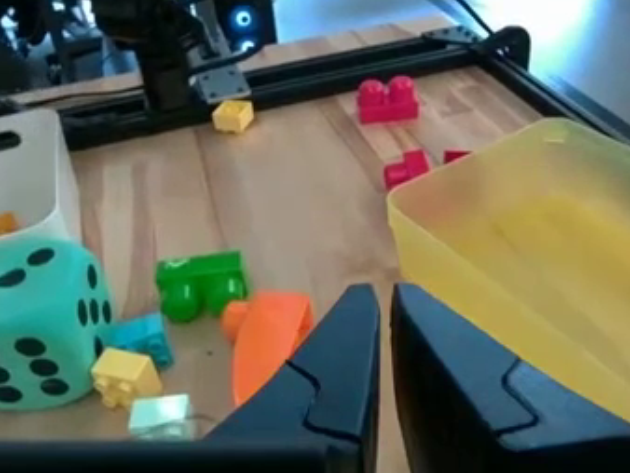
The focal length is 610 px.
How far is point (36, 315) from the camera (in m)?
0.345
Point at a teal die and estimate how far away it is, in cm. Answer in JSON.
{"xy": [27, 304], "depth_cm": 35.0}
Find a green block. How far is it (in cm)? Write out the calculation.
Position in the image: (200, 282)
Edge pixels: (161, 293), (245, 277)
Apparent span = sqrt((245 - 161)^2 + (293 - 277)^2) = 86 px
Physical span ≈ 6.0 cm
Distance from the camera = focal length * physical span / apparent span = 610 * 6.0 / 86 = 42.6 cm
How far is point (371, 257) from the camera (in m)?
0.479
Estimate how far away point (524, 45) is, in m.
0.731
